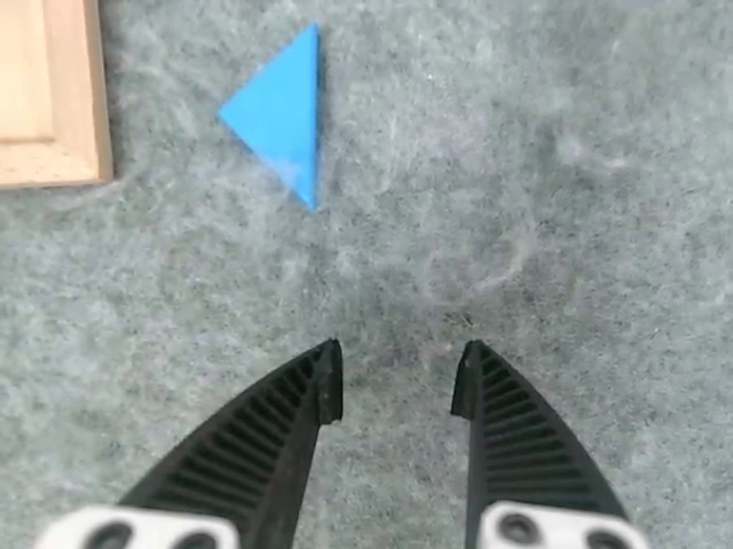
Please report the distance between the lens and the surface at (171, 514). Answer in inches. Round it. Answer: 3
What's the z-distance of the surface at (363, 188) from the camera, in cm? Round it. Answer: 14
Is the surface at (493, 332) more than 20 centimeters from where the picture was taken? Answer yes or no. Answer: No
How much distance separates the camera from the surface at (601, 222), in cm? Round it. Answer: 15
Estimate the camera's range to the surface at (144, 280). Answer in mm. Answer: 140
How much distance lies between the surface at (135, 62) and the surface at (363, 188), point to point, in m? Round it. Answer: 0.07
